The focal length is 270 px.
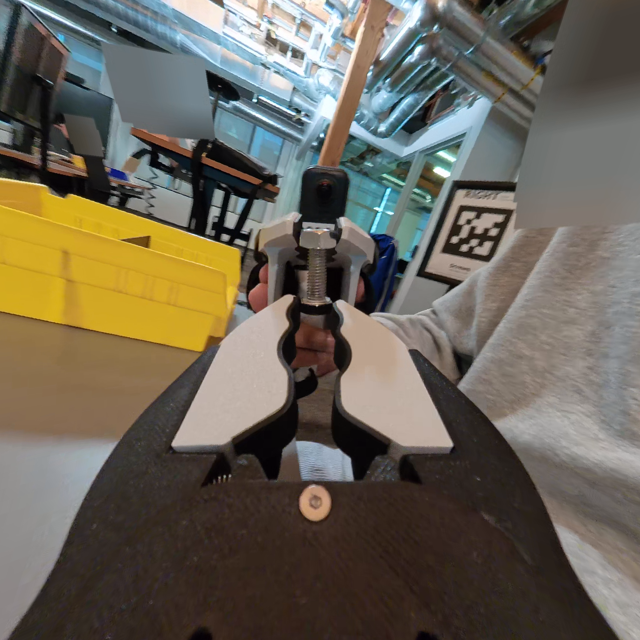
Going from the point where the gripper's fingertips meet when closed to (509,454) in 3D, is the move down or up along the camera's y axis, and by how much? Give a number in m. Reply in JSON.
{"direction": "down", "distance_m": 0.040}

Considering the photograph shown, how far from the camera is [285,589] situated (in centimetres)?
4.0

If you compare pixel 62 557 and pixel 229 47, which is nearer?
pixel 62 557

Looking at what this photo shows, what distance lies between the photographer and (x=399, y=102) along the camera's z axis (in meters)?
3.273

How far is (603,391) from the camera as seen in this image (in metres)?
0.184

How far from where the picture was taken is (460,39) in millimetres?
1872

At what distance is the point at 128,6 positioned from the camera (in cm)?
349.3

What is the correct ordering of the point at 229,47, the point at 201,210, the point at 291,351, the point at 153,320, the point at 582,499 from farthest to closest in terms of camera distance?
1. the point at 229,47
2. the point at 201,210
3. the point at 153,320
4. the point at 582,499
5. the point at 291,351

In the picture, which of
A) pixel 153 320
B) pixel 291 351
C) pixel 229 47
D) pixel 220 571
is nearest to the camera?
pixel 220 571

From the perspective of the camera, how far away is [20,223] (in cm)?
22.4

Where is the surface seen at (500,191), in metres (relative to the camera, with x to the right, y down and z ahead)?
(0.510, -0.364, 0.759)

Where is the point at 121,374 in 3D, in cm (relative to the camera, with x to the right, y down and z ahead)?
(-17.5, 4.8, 23.7)

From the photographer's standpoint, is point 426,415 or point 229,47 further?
point 229,47

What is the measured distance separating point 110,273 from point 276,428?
0.897 ft

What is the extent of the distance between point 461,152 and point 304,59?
234.9 centimetres

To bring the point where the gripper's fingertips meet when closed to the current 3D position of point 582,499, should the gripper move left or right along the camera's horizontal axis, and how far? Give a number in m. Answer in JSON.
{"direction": "right", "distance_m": 0.166}

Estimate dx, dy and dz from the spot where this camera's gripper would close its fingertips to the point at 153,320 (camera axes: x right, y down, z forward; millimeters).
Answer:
(-175, 10, 139)

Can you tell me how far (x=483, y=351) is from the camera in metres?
0.277

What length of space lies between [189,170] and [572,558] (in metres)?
1.847

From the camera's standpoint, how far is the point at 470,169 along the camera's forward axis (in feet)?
8.790

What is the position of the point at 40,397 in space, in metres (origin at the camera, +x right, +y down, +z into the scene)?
(-0.195, 0.054, 0.188)

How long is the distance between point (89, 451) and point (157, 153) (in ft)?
5.965

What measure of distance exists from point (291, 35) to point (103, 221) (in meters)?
4.486

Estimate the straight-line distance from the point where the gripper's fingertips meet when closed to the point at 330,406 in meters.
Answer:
0.524

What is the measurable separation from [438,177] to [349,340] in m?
4.598

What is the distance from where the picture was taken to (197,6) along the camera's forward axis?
3287 millimetres

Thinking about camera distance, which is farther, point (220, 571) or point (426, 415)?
point (426, 415)
